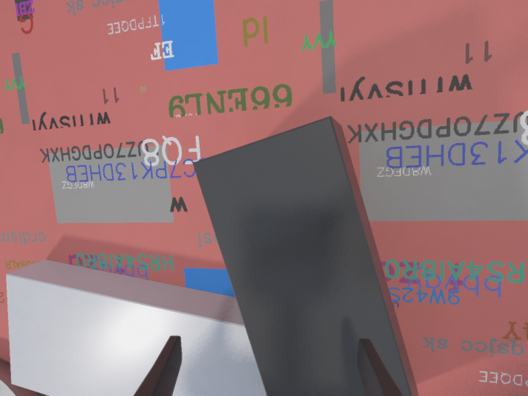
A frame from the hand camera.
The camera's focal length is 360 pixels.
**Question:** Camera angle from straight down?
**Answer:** around 17 deg

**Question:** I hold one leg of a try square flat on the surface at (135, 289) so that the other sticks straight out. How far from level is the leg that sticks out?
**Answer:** around 0 deg

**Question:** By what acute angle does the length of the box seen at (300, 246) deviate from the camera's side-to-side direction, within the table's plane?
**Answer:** around 72 deg

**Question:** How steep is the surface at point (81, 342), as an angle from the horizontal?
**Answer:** around 0 deg

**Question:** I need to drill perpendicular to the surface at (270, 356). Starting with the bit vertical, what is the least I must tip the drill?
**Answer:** around 0 deg

